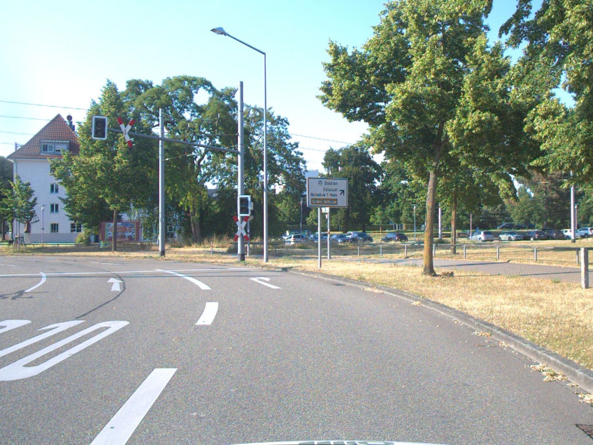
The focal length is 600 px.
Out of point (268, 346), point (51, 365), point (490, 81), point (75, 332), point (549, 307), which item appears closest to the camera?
point (51, 365)

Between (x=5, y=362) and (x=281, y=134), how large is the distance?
53.7m

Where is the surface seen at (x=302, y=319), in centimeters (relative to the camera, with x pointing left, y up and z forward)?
(-10, -157, 1024)

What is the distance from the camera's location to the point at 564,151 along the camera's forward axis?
10.8 meters

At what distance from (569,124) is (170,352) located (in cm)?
793

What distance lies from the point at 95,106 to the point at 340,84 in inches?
1131

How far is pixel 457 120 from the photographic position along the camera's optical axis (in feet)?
51.7

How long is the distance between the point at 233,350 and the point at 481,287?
9.19 meters

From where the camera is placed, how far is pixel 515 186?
16800 millimetres

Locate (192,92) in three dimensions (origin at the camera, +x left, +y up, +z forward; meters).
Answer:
(8.45, 10.15, 49.15)

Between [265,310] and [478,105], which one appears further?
[478,105]

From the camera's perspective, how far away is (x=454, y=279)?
17.2m

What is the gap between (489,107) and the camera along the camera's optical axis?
1611cm

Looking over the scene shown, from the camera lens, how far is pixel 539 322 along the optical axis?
9.02m

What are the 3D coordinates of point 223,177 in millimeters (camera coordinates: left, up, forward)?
(6864, 4030, 56793)

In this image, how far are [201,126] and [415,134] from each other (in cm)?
3091

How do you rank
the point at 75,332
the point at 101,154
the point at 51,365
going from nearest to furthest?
the point at 51,365, the point at 75,332, the point at 101,154

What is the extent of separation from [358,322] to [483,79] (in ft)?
32.7

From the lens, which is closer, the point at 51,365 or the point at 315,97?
the point at 51,365

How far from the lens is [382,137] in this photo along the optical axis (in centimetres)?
1938

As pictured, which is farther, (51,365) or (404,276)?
(404,276)

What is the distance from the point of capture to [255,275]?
21158 mm

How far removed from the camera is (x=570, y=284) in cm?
1466
